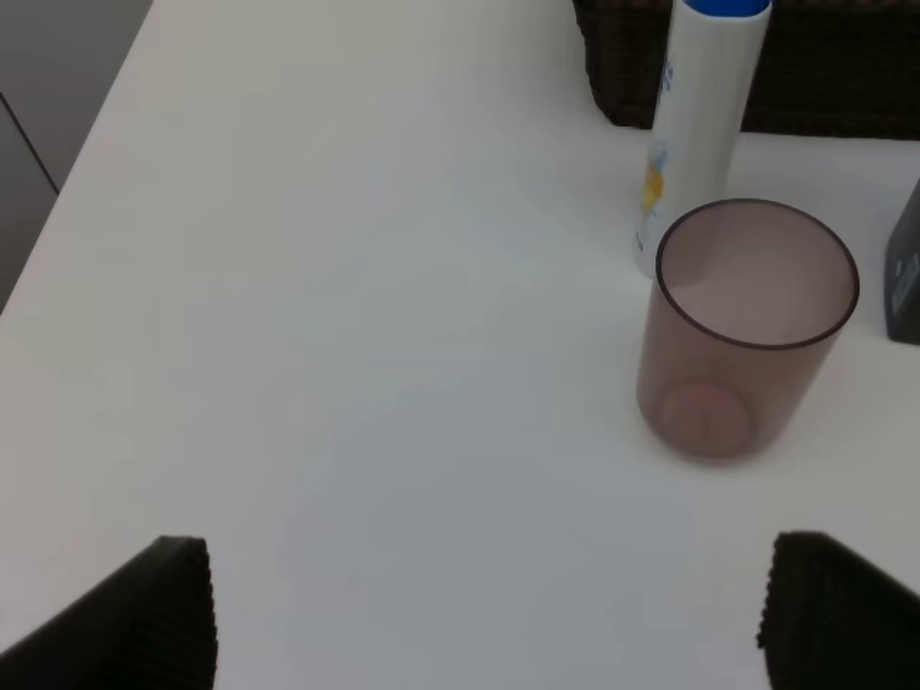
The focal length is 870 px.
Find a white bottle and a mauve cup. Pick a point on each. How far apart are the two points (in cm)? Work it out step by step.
White bottle: pixel (716, 35), depth ≈ 35.0 cm
Mauve cup: pixel (755, 293), depth ≈ 36.8 cm
Offset in the image plane ≈ 10.4 cm
Depth offset = 36.8 - 35.0 = 1.8 cm
Distance = √(offset in the image plane² + depth offset²) = √(10.4² + 1.8²) = 10.6 cm
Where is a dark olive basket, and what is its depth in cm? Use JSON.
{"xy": [838, 68], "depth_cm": 45.6}
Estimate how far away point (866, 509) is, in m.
0.363
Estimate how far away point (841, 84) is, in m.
0.464
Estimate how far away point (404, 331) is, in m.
0.431
